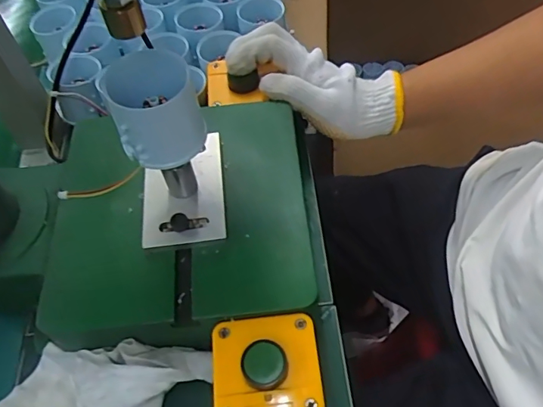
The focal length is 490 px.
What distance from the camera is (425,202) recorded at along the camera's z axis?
0.643 meters

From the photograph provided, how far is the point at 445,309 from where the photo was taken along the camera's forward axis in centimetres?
59.2

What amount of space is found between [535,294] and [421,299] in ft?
0.828

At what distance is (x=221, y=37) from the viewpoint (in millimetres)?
506

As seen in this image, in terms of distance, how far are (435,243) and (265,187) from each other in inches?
12.85

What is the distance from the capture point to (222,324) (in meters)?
0.325

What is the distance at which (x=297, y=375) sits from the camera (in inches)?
11.97

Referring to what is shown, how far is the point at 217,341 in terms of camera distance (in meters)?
0.319

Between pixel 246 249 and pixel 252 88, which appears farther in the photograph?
pixel 252 88

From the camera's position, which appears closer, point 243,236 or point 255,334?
point 255,334

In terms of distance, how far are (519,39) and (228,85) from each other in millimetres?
269

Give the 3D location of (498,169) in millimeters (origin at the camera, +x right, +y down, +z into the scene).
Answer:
(251, -38, 542)

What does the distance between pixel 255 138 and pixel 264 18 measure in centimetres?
20.5

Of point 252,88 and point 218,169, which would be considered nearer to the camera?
point 218,169

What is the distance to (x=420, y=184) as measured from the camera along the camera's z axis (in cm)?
65.7

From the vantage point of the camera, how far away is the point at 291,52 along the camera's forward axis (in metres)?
0.433

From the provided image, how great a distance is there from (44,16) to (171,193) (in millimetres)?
333

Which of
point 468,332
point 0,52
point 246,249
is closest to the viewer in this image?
point 246,249

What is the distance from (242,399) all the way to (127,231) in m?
0.153

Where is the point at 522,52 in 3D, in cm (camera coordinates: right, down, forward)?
(23.1, -13.9, 45.0)

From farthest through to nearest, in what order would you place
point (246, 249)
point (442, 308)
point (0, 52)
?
point (442, 308) > point (0, 52) > point (246, 249)

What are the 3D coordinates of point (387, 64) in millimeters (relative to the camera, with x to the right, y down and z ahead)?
(341, -408, 1438)

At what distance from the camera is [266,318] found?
0.325 metres
